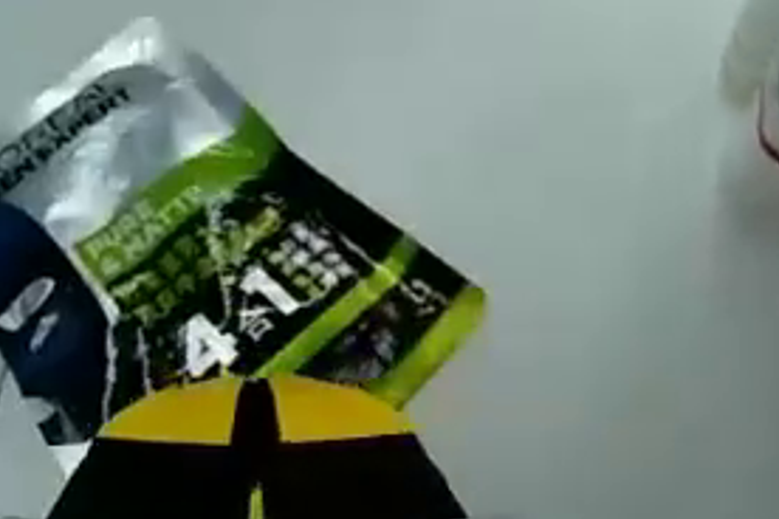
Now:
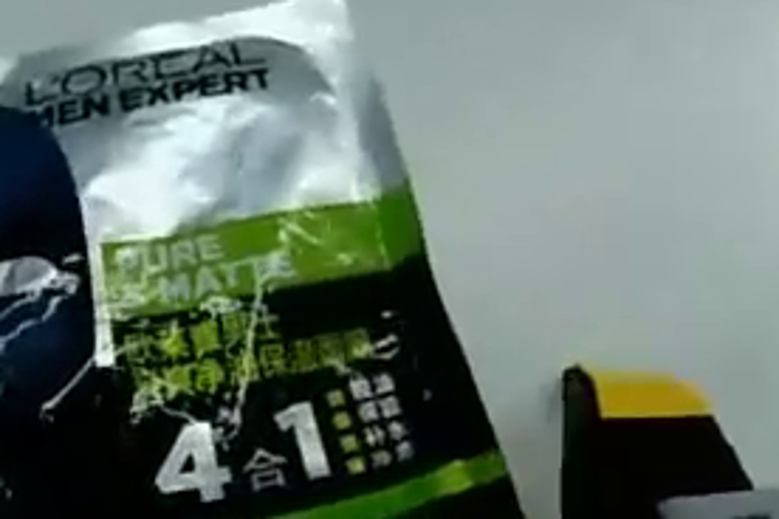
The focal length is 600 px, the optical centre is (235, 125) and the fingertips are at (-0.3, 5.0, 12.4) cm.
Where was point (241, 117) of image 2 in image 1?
[123, 125]
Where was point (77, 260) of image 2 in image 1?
[63, 266]
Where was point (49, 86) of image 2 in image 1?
out of view
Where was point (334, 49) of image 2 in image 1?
[163, 52]
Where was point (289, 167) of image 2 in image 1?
[170, 139]
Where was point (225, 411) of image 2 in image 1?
[208, 300]
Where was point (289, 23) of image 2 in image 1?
[125, 51]
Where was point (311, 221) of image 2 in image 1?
[199, 162]
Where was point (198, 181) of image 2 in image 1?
[115, 177]
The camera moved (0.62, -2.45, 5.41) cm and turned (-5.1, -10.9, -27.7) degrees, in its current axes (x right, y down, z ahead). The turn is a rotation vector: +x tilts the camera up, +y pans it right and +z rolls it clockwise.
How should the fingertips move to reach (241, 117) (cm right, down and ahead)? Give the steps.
In image 1: (123, 125)
Lens distortion: small
With the camera's turn undone = (123, 125) rotated by (5.1, 10.9, 27.7) degrees = (259, 49)
Disparity in y = 49 - 117 = -68 px
Pixels from centre = 49 - 125 = -76 px
Depth = (focal length * move down - pixels from centre * move ahead) / disparity = (600 * (-2.45) - (-76) * 5.41) / (-68) = (-1470 - (-411.16)) / (-68) = -1058.84 / (-68) = 15.6 cm
Right of the camera = (x - centre x) * depth / focal length = (241 - 235) * 15.6 / 600 = 0.2 cm
Down from the camera = (y - centre y) * depth / focal length = (117 - 125) * 15.6 / 600 = -0.2 cm
Offset = (right, down, depth) - fingertips = (0.2, -0.2, 15.6) - (-0.3, 5.0, 12.4) = (0.5, -5.2, 3.2) cm
Between the fingers? no
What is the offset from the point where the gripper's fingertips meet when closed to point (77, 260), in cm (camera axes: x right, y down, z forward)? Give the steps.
In image 1: (63, 266)
Lens distortion: small
With the camera's turn undone = (63, 266) rotated by (5.1, 10.9, 27.7) degrees = (148, 144)
Disparity in y = 144 - 260 = -116 px
Pixels from centre = 144 - 125 = 19 px
Depth = (focal length * move down - pixels from centre * move ahead) / disparity = (600 * (-2.45) - 19 * 5.41) / (-116) = (-1470 - 102.79) / (-116) = -1572.79 / (-116) = 13.6 cm
Right of the camera ≈ -3.7 cm
Down from the camera ≈ 3.2 cm
Offset = (right, down, depth) - fingertips = (-3.7, 3.2, 13.6) - (-0.3, 5.0, 12.4) = (-3.4, -1.8, 1.2) cm
Between the fingers? no
